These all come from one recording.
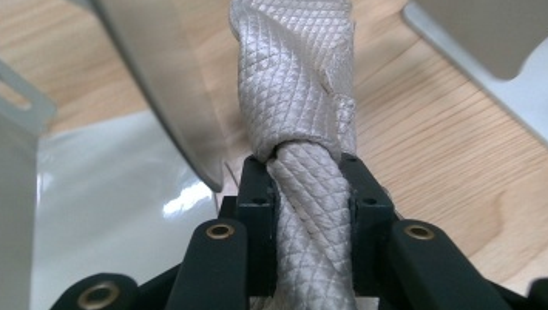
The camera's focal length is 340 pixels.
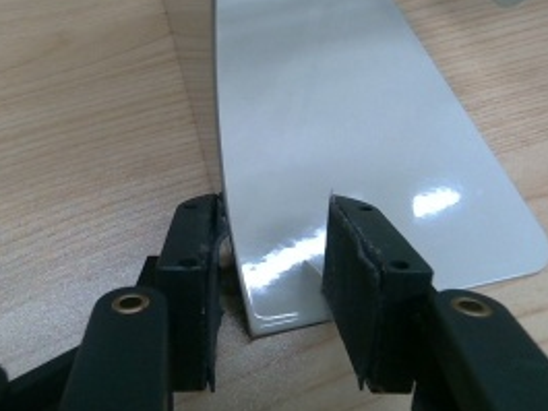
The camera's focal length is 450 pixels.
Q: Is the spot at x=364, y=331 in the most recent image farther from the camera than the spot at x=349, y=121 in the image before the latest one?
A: no
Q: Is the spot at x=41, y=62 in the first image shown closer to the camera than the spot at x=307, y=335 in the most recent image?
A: no
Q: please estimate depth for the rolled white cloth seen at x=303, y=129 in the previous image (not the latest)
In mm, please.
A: 96 mm
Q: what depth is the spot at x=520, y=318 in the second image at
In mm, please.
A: 115 mm
